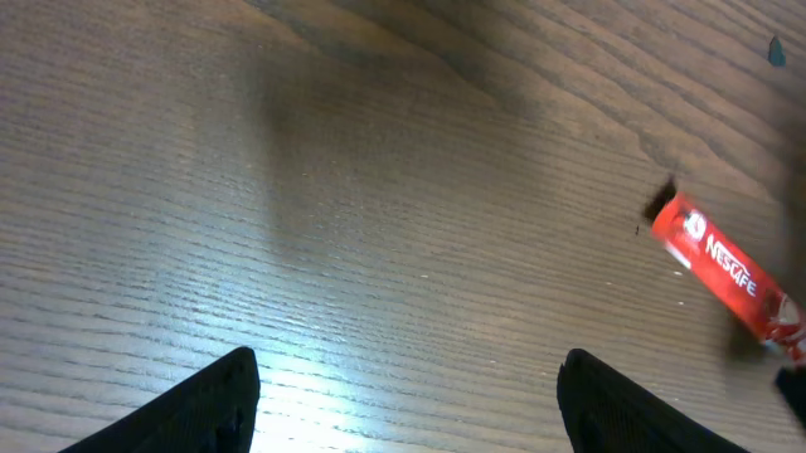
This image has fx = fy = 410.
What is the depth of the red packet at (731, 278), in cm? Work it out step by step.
Real size ≈ 3.0 cm
Endpoints: (715, 295), (751, 259)
Size in pixels = sqrt((751 - 715)^2 + (295 - 259)^2) = 51 px
Depth = focal length * real size / size in pixels = 410 * 3.0 / 51 = 24.1 cm
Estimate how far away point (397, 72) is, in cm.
17.8
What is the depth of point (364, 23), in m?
0.173
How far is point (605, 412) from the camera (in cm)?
7.4
